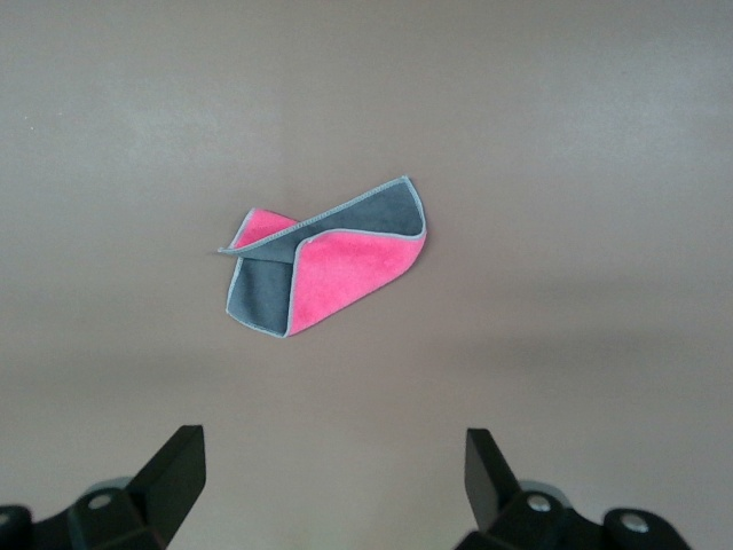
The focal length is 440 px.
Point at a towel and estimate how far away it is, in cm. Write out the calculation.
Location: (299, 272)
Edge pixels: (232, 280), (423, 239)
Size in pixels = √((423 − 232)² + (280 − 239)²) = 195 px
True size ≈ 23.8 cm
Distance from the camera = focal length × true size ÷ size in pixels = 440 × 23.8 ÷ 195 = 53.7 cm
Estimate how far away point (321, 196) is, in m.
0.526
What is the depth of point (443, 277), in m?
0.541
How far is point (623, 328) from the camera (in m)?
0.547
